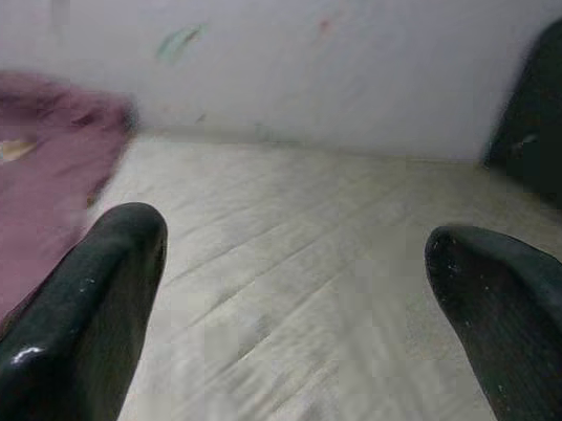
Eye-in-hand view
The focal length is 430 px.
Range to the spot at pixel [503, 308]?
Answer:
That's 7.5 cm.
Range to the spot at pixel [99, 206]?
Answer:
That's 89.9 cm.
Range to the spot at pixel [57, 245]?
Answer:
That's 73.4 cm.
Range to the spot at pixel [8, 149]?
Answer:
That's 98.7 cm.
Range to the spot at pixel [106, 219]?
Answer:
That's 8.9 cm.
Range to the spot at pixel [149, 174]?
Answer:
That's 106.5 cm.
